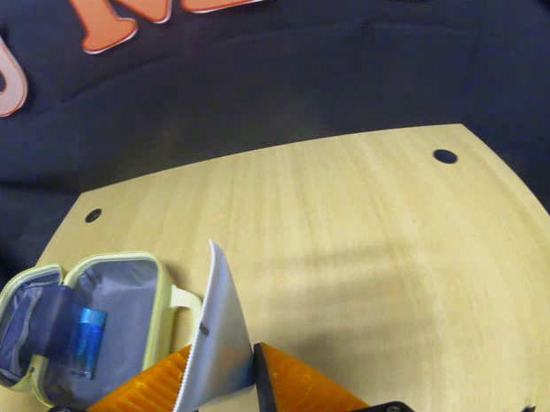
| the table located at (x=361, y=255) range from camera | 0.394 meters |
| camera-to-suitcase located at (x=150, y=264) distance | 0.383 meters |
| camera-nearest of pixel (x=24, y=347) and pixel (x=82, y=63) | pixel (x=24, y=347) |
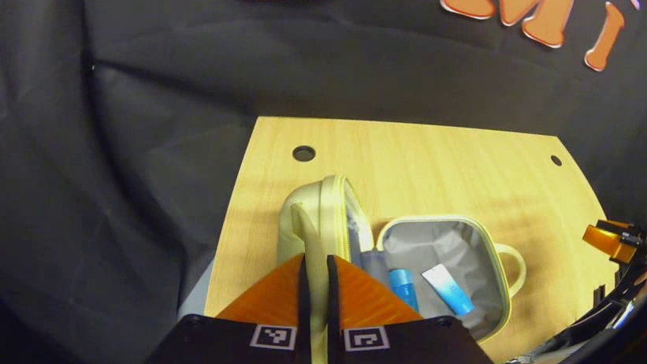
| the wooden table located at (x=448, y=170) range from camera | 0.593 meters |
| camera-to-pixel (x=533, y=169) distance | 0.591 meters |
| camera-nearest of pixel (x=403, y=163) and the blue tube located at (x=402, y=288) | the blue tube located at (x=402, y=288) |
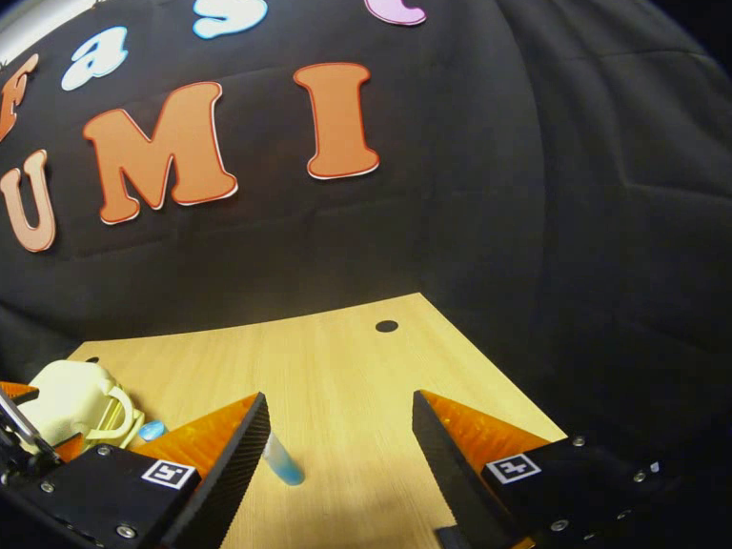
| the tube located at (x=282, y=464) range from camera | 0.279 meters |
| camera-to-pixel (x=353, y=132) distance | 0.603 meters |
| camera-nearest of pixel (x=285, y=419) and pixel (x=558, y=128) | pixel (x=285, y=419) |
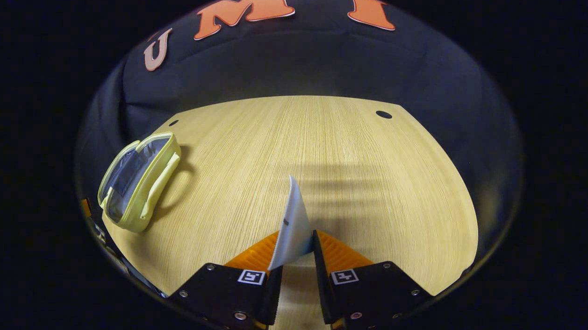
| pixel (x=232, y=182) range from camera | 0.242 meters |
| camera-to-pixel (x=229, y=178) distance | 0.250 meters |
| camera-nearest of pixel (x=237, y=175) and pixel (x=211, y=246) | pixel (x=211, y=246) |
